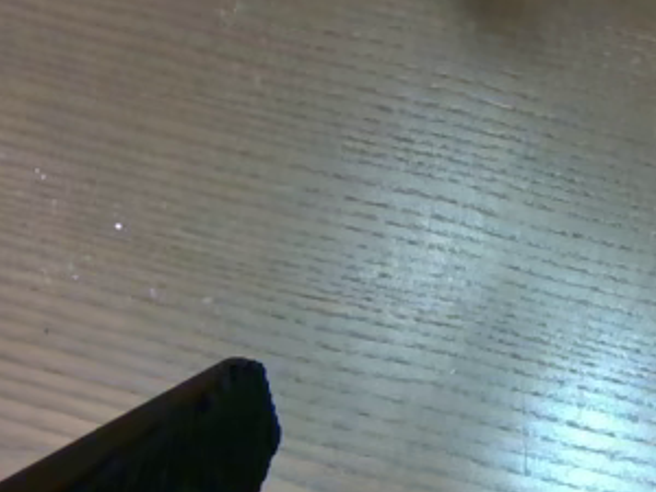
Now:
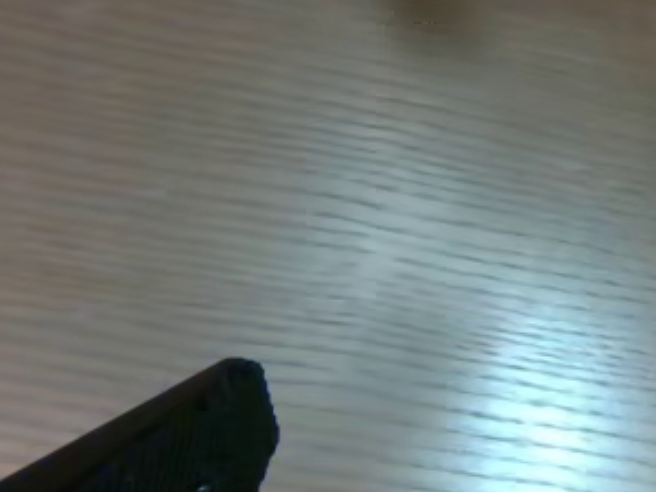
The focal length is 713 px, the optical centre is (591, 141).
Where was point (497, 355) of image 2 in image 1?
[595, 366]
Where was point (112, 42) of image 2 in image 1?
[257, 43]
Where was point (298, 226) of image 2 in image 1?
[415, 227]
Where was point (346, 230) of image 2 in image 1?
[460, 234]
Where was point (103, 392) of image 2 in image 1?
hidden
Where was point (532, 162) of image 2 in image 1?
[646, 178]
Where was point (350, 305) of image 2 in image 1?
[459, 307]
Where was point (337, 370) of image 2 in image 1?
[442, 370]
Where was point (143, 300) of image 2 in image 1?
[266, 289]
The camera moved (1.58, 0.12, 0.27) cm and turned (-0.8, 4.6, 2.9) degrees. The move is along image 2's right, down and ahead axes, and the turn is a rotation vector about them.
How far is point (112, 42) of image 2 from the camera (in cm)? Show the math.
Same point in image 1: (257, 43)
Lens distortion: small
Corrected for the turn = (257, 43) rotated by (0.8, -4.6, -2.9) degrees = (179, 48)
Parallax in x = 179 − 112 = 67 px
Pixels from centre = 179 − 591 = -412 px
Depth = (focal length × move right − pixels from centre × move ahead) ÷ parallax = (713 × 1.58 − (-412) × 0.27) ÷ 67 = (1126.54 − (-111.24)) ÷ 67 = 1237.78 ÷ 67 = 18.5 cm
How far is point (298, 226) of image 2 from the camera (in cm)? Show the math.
Same point in image 1: (415, 227)
Lens distortion: small
Corrected for the turn = (415, 227) rotated by (0.8, -4.6, -2.9) degrees = (358, 229)
Parallax in x = 358 − 298 = 60 px
Pixels from centre = 358 − 591 = -233 px
Depth = (focal length × move right − pixels from centre × move ahead) ÷ parallax = (713 × 1.58 − (-233) × 0.27) ÷ 60 = (1126.54 − (-62.91)) ÷ 60 = 1189.45 ÷ 60 = 19.8 cm
